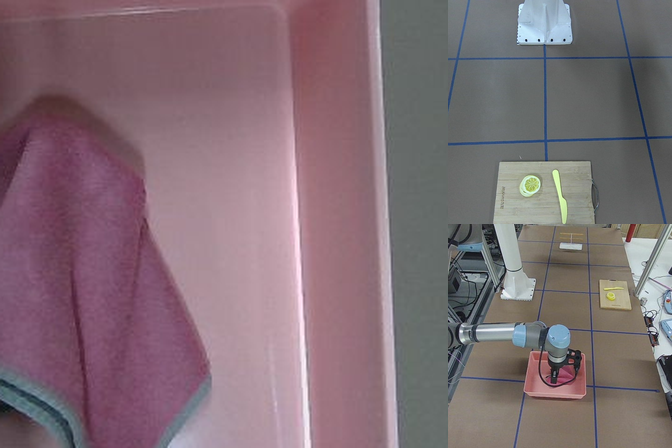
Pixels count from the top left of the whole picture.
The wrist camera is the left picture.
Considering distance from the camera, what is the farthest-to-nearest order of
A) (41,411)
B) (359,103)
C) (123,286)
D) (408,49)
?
(408,49)
(123,286)
(41,411)
(359,103)

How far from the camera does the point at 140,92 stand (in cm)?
34.9

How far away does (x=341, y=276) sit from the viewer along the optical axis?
312 mm

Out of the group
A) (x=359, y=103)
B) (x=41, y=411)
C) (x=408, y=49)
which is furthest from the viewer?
(x=408, y=49)

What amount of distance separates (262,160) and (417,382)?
0.434 feet

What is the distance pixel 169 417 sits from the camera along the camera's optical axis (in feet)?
1.175

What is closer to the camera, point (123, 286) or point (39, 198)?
point (39, 198)

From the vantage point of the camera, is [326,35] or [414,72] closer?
[326,35]

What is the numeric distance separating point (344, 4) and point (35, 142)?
141 mm

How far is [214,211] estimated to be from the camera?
0.359 metres

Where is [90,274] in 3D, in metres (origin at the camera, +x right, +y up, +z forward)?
(-0.059, -0.022, 0.329)

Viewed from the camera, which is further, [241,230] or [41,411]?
[241,230]

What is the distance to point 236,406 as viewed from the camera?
0.371 metres

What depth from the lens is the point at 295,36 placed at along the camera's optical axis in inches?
13.48

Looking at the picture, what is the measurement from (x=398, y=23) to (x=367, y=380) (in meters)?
0.169

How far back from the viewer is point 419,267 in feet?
1.223

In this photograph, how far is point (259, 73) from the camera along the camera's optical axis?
35.2 cm

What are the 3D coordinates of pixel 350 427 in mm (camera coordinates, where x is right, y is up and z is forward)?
(51, -82, 314)

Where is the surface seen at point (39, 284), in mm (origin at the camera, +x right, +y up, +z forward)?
(-75, -25, 302)

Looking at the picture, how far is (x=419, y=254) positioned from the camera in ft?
1.220

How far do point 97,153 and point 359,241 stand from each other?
12.1 cm

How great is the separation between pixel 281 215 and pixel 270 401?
0.091m

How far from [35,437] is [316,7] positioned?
23.8 cm
